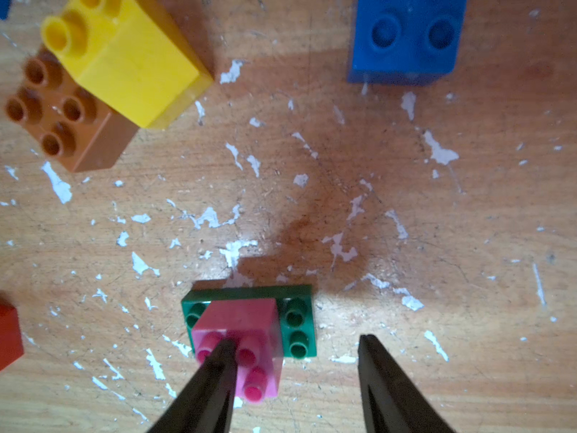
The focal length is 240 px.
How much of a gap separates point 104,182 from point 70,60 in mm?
52

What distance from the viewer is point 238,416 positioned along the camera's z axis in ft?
0.47

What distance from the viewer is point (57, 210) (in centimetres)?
12.0

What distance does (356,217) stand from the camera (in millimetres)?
101

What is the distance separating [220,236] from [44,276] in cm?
10.0

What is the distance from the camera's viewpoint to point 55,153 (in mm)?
90

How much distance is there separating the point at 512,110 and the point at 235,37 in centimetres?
10.3

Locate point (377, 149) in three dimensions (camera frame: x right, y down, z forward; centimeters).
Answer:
(3.5, -2.4, 9.2)

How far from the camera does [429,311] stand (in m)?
0.11

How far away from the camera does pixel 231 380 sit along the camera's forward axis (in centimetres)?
8.8

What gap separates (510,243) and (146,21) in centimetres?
14.8

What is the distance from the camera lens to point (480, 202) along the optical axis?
0.304 ft

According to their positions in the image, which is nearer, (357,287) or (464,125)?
(464,125)

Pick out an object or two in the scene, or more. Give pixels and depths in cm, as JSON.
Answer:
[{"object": "pink brick", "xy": [238, 319], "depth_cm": 9.8}]

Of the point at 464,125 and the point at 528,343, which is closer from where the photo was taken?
the point at 464,125

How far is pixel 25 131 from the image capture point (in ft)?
0.36

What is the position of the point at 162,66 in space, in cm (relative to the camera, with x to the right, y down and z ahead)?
(-4.1, -4.6, 8.0)
